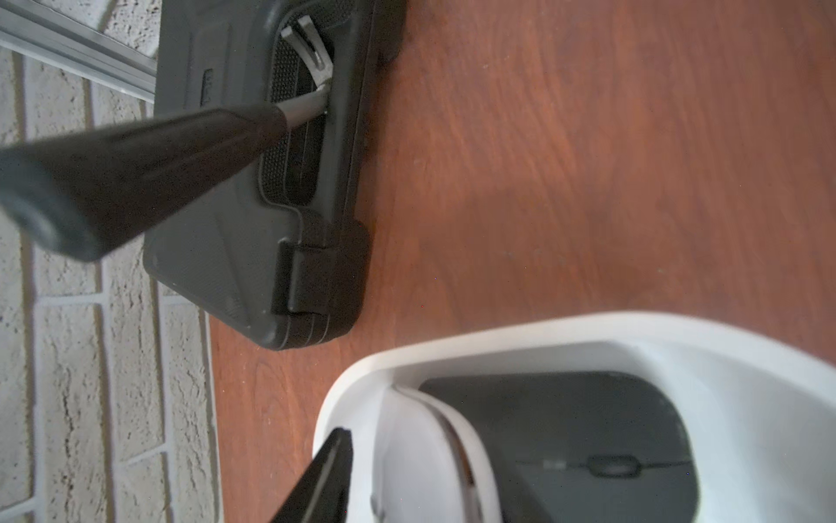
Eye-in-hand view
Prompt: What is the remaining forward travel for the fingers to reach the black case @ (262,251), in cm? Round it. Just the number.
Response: 8

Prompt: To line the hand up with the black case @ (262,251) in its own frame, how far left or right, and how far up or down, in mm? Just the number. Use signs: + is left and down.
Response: [76, -28]

